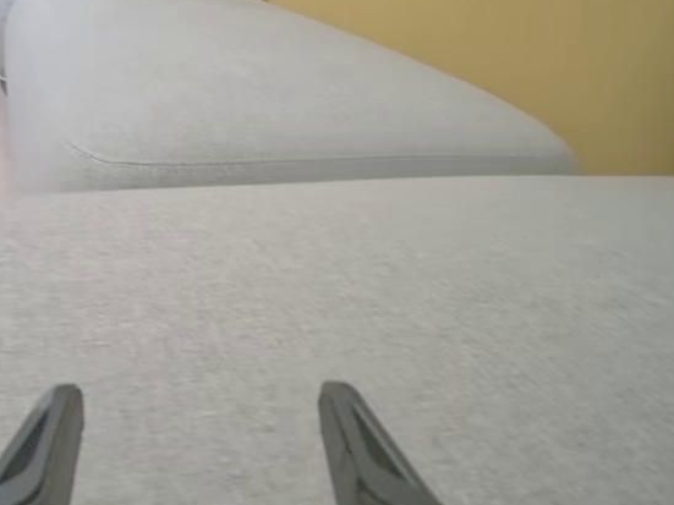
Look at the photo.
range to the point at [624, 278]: 29 cm
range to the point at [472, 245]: 29 cm
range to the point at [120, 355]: 17 cm
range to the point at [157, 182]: 48 cm
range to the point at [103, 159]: 48 cm
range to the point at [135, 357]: 17 cm
